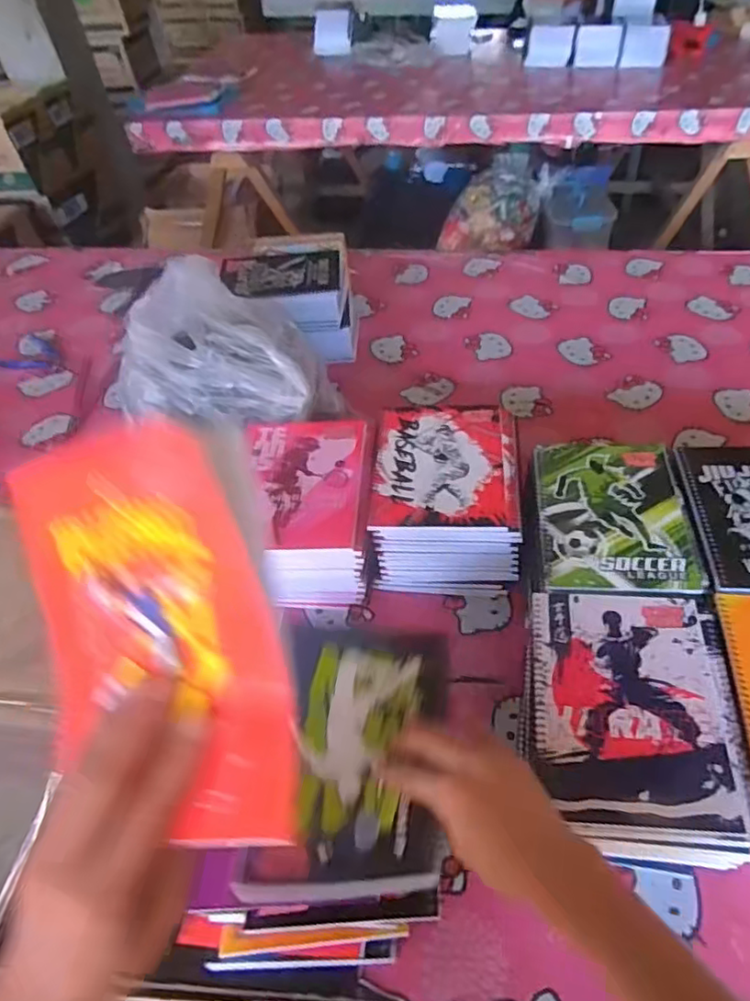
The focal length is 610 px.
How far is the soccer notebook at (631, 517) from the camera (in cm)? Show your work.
Endpoints: (535, 526), (694, 527)
True span ≈ 16.8 cm
Apparent span = √((694 − 535)² + (527 − 526)²) = 159 px
Distance from the camera = focal length × true span ÷ apparent span = 610 × 16.8 ÷ 159 = 64.5 cm
